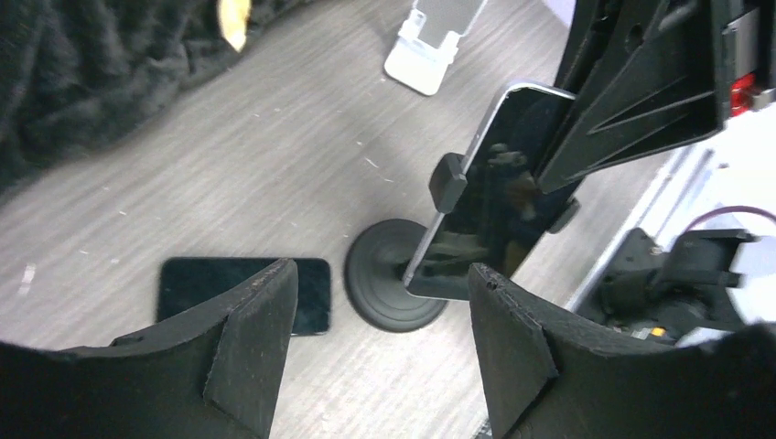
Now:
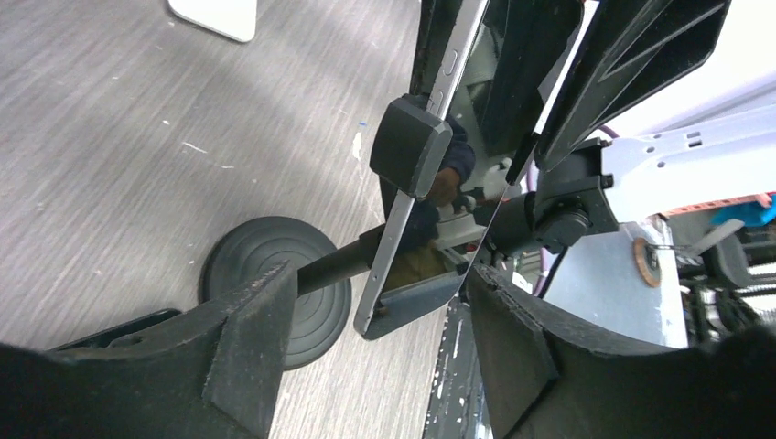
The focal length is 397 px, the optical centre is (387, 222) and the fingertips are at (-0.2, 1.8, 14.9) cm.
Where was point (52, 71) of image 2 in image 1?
[309, 104]
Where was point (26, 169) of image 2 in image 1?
[278, 157]
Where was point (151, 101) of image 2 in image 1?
[355, 128]
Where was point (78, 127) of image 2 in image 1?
[310, 137]
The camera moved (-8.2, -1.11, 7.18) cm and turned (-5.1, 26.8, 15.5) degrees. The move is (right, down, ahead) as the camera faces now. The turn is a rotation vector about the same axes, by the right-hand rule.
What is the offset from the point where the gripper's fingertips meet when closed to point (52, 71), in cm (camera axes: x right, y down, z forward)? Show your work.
Match in image 1: (309, 104)
Lens distortion: small, but the shift is too small to rely on once the turn is undone
Estimated depth ≈ 24.9 cm
Right of the camera ≈ -21.3 cm
Down from the camera ≈ -9.6 cm
From the fingertips = (right, down, depth) − fingertips = (-21.3, -9.6, 24.9) − (-0.2, 1.8, 14.9) = (-21.1, -11.4, 10.0) cm
Is that point where the fingertips would close? no
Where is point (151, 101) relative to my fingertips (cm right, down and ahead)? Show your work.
Match in image 1: (355, 128)
Lens distortion: small
With the camera's turn undone = (355, 128) rotated by (5.1, -26.8, -15.5) degrees = (105, 112)
Shift in x = 105 − 151 = -46 px
Pixels from centre = 105 − 387 = -282 px
Depth = (focal length × move right − pixels from centre × move ahead) ÷ shift = (397 × (-8.2) − (-282) × 7.18) ÷ (-46) = (-3255.4 − (-2024.76)) ÷ (-46) = -1230.64 ÷ (-46) = 26.8 cm
Right of the camera ≈ -16.2 cm
Down from the camera ≈ -8.2 cm
From the fingertips = (right, down, depth) − fingertips = (-16.2, -8.2, 26.8) − (-0.2, 1.8, 14.9) = (-16.0, -10.0, 11.9) cm
Is that point where the fingertips would close? no
